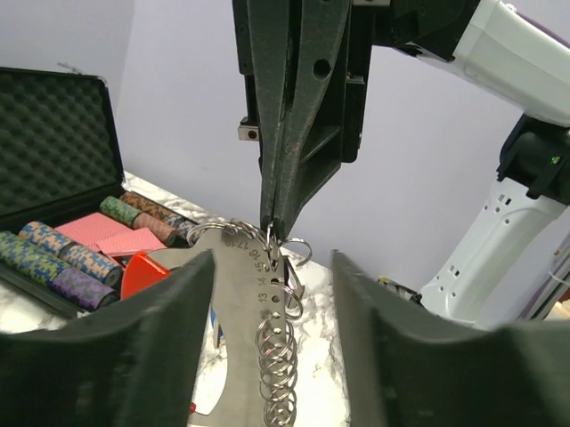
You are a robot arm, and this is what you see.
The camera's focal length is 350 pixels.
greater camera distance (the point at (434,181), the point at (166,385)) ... the point at (434,181)
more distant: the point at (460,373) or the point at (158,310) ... the point at (158,310)
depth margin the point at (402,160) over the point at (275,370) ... 56.3 cm
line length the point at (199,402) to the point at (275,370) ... 30.5 cm
